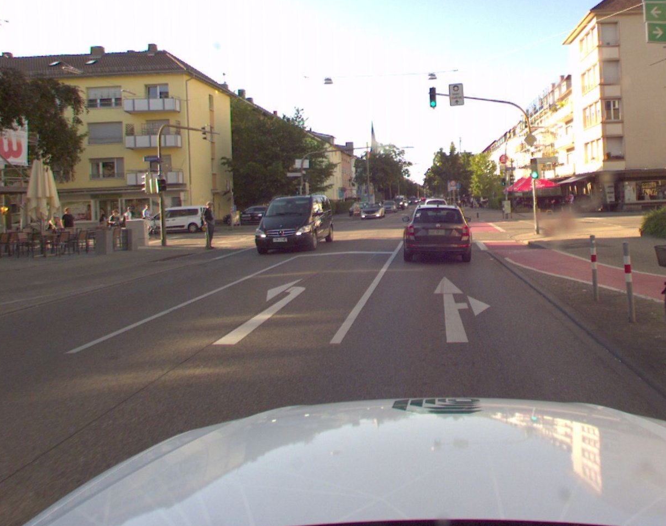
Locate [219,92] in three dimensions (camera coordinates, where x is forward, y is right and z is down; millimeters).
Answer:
(49419, -9949, -15306)

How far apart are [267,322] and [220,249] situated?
1616 centimetres

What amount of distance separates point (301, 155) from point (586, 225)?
2786 centimetres

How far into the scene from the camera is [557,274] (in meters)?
9.91

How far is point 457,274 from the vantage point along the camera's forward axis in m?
11.1

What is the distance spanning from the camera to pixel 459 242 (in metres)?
12.4

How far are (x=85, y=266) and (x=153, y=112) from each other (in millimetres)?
29411

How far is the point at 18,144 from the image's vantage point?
2328 centimetres

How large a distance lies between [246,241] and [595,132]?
27.2 meters

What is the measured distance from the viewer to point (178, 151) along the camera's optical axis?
43.4m

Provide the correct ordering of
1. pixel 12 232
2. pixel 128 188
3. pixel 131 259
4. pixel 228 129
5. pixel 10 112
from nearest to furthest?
1. pixel 10 112
2. pixel 131 259
3. pixel 12 232
4. pixel 128 188
5. pixel 228 129

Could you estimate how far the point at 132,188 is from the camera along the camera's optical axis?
4455cm

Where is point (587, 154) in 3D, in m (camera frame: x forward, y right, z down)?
(39.45, 20.56, -8.48)

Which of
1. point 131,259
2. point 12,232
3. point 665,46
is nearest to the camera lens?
point 665,46

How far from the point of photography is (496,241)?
1885cm

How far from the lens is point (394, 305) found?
787 centimetres

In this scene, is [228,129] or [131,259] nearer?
[131,259]

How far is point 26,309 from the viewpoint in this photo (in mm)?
10238

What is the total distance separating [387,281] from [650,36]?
6.79 meters

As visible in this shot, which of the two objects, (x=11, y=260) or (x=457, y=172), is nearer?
(x=11, y=260)

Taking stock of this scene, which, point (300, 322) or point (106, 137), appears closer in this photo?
point (300, 322)

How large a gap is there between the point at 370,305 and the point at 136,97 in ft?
134

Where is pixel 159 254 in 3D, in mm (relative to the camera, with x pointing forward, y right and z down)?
(19979, -5785, -382)
